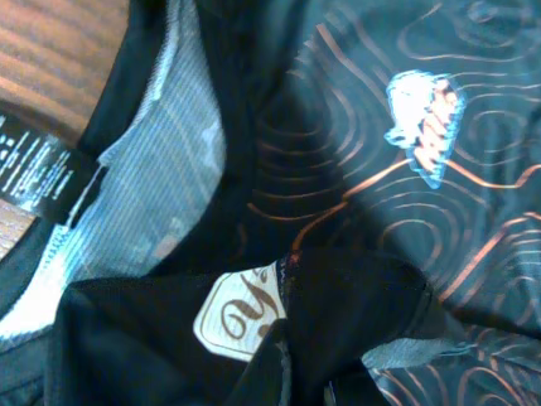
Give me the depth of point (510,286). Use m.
0.286 meters.
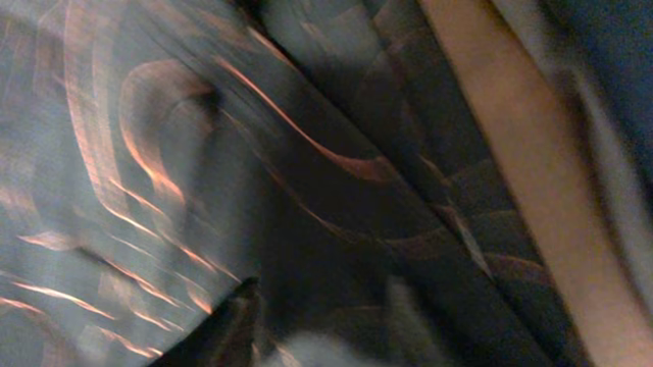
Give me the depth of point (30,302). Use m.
0.133 meters.
